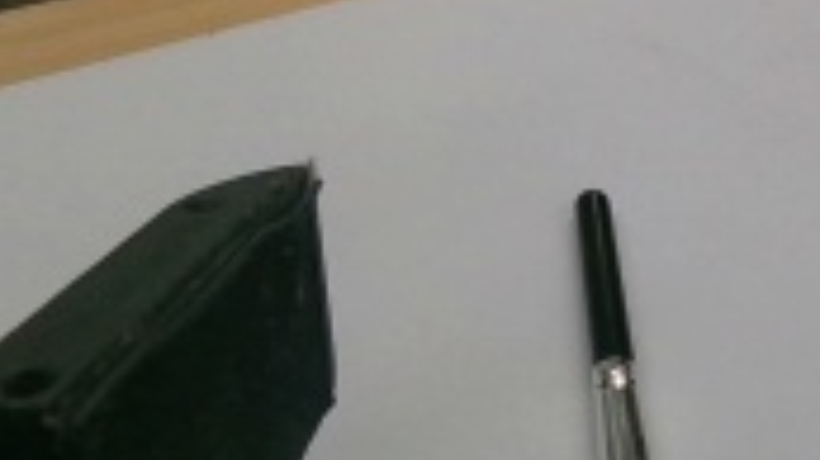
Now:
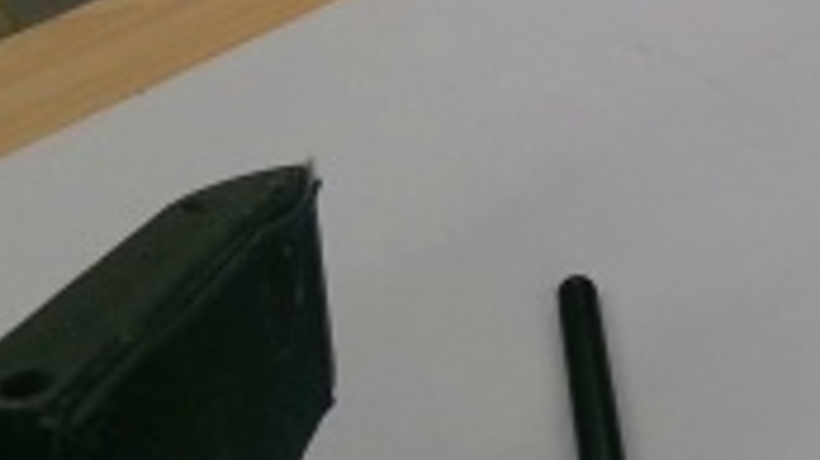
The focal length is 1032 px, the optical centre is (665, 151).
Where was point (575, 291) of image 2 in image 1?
[591, 201]
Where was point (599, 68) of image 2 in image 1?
[617, 58]
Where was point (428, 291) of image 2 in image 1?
[459, 198]
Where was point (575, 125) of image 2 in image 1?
[594, 95]
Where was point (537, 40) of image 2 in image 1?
[565, 33]
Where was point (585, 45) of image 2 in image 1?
[605, 41]
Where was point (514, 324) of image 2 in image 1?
[533, 228]
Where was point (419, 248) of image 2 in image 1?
[452, 168]
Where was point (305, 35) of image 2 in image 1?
[360, 9]
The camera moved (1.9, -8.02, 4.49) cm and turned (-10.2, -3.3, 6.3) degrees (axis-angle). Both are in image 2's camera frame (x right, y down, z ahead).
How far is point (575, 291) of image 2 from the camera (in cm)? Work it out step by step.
Match in image 1: (591, 201)
Lens distortion: small
Without the rotation = (591, 201) rotated by (10.2, 3.3, -6.3) degrees = (646, 22)
Parallax in y = 22 − 291 = -269 px
Pixels from centre = 22 − 151 = -129 px
Depth = (focal length × move down − pixels from centre × move ahead) ÷ parallax = (1032 × (-8.02) − (-129) × 4.49) ÷ (-269) = (-8276.64 − (-579.21)) ÷ (-269) = -7697.43 ÷ (-269) = 28.6 cm
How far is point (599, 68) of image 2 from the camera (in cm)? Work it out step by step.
Match in image 1: (617, 58)
Lens distortion: small
Without the rotation = (617, 58) rotated by (10.2, 3.3, -6.3) degrees = (655, -129)
Parallax in y = -129 − 68 = -197 px
Pixels from centre = -129 − 151 = -280 px
Depth = (focal length × move down − pixels from centre × move ahead) ÷ parallax = (1032 × (-8.02) − (-280) × 4.49) ÷ (-197) = (-8276.64 − (-1257.2)) ÷ (-197) = -7019.44 ÷ (-197) = 35.6 cm
